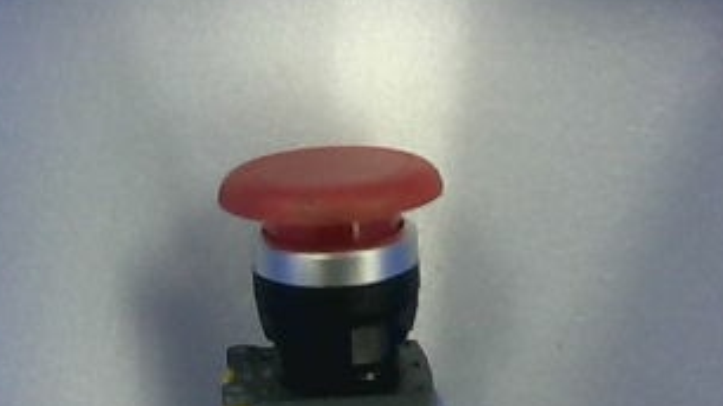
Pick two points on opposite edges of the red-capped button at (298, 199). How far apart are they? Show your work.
Physical span ≈ 3.7 cm
Edge pixels: (220, 199), (433, 199)
Apparent span = 433 - 220 = 213 px
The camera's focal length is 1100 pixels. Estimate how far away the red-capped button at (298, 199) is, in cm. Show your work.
Distance from the camera = focal length * physical span / apparent span = 1100 * 3.7 / 213 = 19.1 cm
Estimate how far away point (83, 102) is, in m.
0.208
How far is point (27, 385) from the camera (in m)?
0.215
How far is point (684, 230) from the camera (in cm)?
21.7
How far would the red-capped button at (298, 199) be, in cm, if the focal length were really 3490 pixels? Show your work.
Distance from the camera = focal length * physical span / apparent span = 3490 * 3.7 / 213 = 60.6 cm
